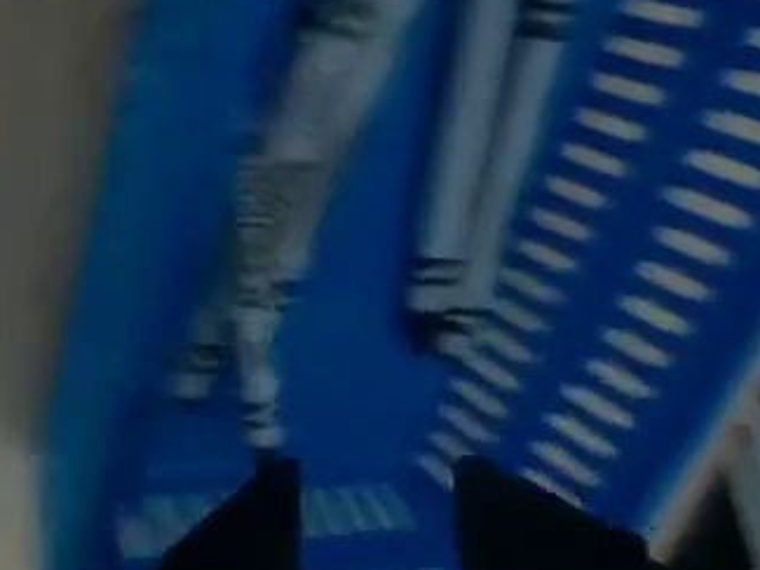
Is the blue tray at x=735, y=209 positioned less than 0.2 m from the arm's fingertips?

Yes

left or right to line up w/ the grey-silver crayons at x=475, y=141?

Right

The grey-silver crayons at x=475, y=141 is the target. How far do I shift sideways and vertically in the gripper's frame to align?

0.02 m to the right and 0.04 m up

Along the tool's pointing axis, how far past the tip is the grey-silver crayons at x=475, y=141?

Roughly 0.05 m

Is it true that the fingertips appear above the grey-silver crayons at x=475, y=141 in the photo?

No

